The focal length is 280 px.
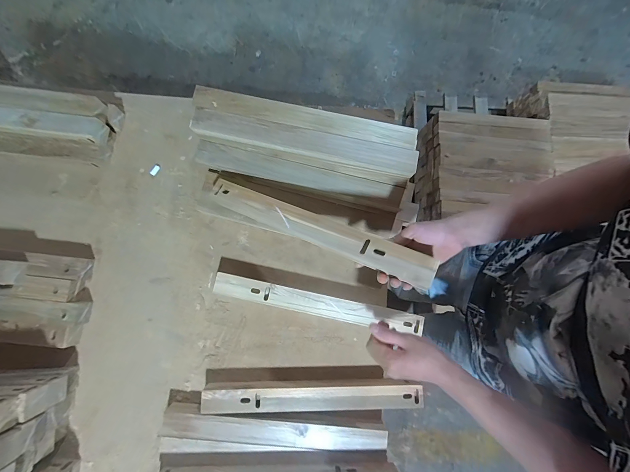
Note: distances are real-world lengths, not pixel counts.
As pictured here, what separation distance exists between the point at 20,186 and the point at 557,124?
168.8 cm

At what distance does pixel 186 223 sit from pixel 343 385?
50.3 cm

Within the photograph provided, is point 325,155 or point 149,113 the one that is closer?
point 325,155

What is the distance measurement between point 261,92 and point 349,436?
1.484 meters

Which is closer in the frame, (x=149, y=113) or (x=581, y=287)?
(x=581, y=287)

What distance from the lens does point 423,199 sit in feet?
3.900

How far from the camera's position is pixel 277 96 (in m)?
1.464

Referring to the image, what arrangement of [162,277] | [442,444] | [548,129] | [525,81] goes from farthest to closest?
[525,81]
[442,444]
[548,129]
[162,277]

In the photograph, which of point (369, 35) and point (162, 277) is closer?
point (162, 277)

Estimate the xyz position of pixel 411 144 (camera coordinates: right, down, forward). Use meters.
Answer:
(0.191, -0.182, 0.564)

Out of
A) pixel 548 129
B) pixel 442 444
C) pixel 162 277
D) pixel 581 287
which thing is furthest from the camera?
pixel 442 444

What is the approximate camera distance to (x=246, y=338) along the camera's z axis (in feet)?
2.069

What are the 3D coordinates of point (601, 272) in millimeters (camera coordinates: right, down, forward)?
(284, 37, 283)

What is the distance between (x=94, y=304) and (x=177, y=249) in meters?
0.210

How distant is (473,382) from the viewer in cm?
40.9

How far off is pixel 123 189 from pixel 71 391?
44.0 cm

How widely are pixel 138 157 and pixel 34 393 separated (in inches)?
19.79

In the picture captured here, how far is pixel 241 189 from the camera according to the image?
22.66 inches

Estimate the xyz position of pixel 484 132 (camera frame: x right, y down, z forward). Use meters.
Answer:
(0.637, -0.390, 1.074)

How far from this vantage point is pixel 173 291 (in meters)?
0.644

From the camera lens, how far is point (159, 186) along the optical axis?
679mm

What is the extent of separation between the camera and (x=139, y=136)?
0.693m

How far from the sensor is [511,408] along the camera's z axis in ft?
1.264
